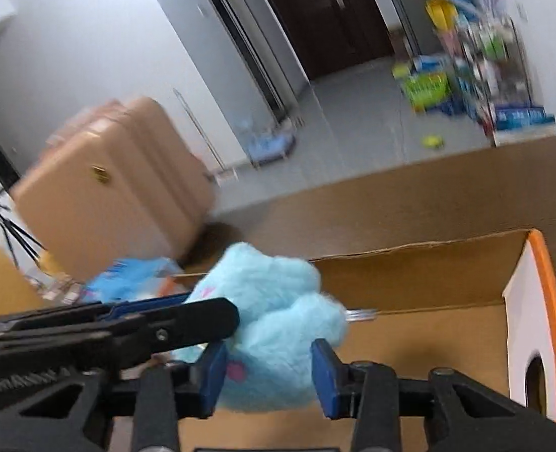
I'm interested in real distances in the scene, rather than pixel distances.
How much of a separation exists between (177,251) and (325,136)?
2.53m

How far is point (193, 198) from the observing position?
54.1 cm

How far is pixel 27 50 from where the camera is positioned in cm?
261.3

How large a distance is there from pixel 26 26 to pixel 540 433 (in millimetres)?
3817

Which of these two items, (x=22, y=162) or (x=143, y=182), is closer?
(x=143, y=182)

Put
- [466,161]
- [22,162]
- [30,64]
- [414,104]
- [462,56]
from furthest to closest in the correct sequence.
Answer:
[22,162] > [30,64] > [414,104] > [462,56] > [466,161]

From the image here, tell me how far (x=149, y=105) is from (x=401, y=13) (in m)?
2.55

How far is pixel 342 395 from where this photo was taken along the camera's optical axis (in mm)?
92

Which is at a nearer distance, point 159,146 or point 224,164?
point 159,146

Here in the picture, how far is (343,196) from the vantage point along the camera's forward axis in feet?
1.60

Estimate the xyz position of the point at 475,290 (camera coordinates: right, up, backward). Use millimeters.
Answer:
(148, -45, -250)

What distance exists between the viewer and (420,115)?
243.7cm

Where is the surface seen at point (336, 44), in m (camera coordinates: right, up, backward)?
(0.700, 2.191, -4.096)

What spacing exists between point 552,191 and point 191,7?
303.9 cm

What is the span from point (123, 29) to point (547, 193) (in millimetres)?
2898

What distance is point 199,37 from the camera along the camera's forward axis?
2638mm

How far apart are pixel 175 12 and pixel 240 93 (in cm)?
90.4

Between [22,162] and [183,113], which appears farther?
[22,162]

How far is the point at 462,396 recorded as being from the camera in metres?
0.08

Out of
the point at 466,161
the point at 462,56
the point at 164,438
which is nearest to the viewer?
the point at 164,438

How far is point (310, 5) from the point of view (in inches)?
153.06

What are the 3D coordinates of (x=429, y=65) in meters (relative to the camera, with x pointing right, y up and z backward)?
(1.081, 1.162, -2.358)

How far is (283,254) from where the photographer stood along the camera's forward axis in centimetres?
44.4
